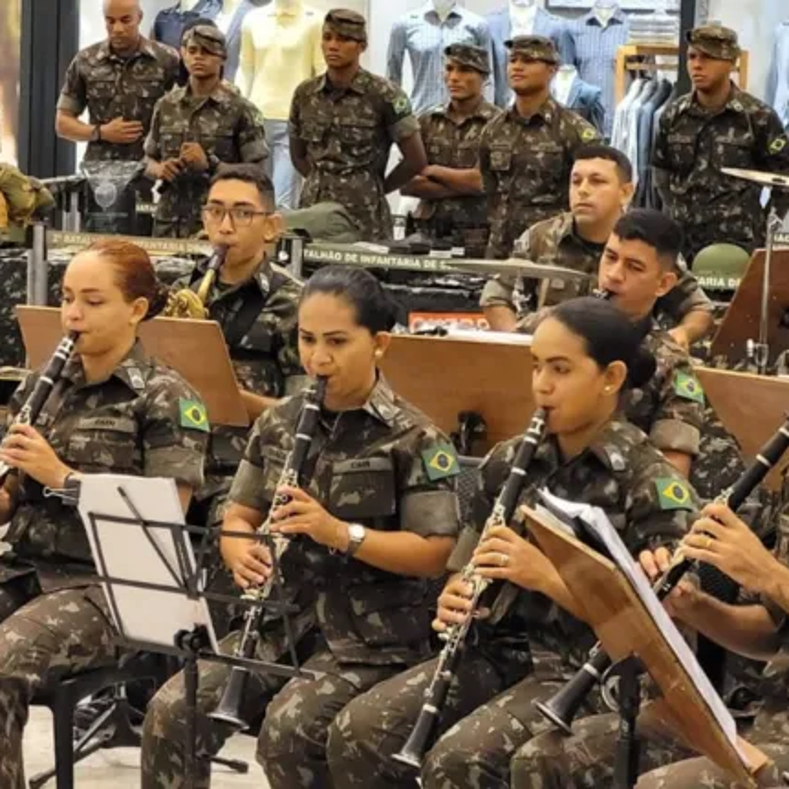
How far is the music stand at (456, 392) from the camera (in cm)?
536.7
